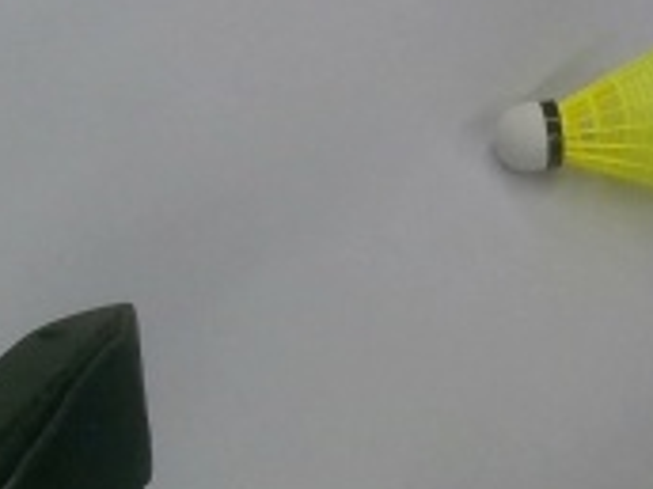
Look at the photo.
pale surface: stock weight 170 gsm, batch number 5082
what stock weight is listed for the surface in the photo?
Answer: 170 gsm
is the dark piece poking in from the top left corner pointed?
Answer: the dark piece is actually in the bottom left corner, and it does come to a point at its top.
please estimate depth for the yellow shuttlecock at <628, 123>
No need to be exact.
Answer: Approximately 302mm
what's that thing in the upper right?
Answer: it's a yellow shuttlecock with a rounded white tip.
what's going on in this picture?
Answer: a yellow shuttlecock with a white tip lies on a plain grayish surface, partly cut off by the right edge, with a dark gripper-like piece poking in at the lower left.
